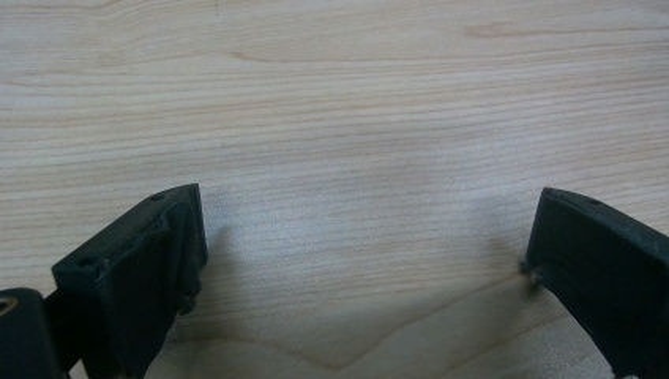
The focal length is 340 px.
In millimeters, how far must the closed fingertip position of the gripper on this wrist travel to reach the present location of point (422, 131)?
33

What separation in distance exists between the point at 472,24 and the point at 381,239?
9.8cm

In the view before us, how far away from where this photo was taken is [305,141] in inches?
4.42

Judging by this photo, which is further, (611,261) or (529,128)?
(529,128)

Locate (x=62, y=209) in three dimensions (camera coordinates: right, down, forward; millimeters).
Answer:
(-82, 6, 102)

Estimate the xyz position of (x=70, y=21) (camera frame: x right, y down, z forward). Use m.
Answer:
(-0.106, -0.068, 0.136)

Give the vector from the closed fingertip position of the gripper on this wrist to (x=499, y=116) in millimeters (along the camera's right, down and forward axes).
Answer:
(47, -33, 3)

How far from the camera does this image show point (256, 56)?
129 mm

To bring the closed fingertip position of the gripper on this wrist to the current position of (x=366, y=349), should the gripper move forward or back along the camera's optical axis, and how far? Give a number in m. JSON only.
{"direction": "back", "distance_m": 0.027}

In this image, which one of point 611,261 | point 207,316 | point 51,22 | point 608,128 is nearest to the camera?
point 611,261

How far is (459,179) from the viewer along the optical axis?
0.350 ft

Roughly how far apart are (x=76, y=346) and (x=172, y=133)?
7.3 centimetres

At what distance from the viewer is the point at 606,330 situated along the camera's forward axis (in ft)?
0.218

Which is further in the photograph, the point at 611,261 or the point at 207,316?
the point at 207,316

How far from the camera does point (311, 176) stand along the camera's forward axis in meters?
0.107

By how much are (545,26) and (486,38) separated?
0.085ft

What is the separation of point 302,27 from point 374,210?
8.2 cm

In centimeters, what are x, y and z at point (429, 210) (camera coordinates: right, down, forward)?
(2.8, 0.6, 10.2)

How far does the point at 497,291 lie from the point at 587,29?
11.6 centimetres

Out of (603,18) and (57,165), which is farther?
(603,18)

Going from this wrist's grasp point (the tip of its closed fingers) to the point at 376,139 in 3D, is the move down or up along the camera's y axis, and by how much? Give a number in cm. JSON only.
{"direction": "up", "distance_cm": 2.4}

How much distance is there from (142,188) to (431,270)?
0.089m

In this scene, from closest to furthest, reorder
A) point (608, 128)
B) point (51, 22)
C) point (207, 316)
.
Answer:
point (207, 316) < point (608, 128) < point (51, 22)

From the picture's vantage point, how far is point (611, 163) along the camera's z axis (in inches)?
4.29

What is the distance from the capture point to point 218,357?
0.085 m

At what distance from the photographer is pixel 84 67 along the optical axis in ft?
0.414

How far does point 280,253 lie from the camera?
0.317ft
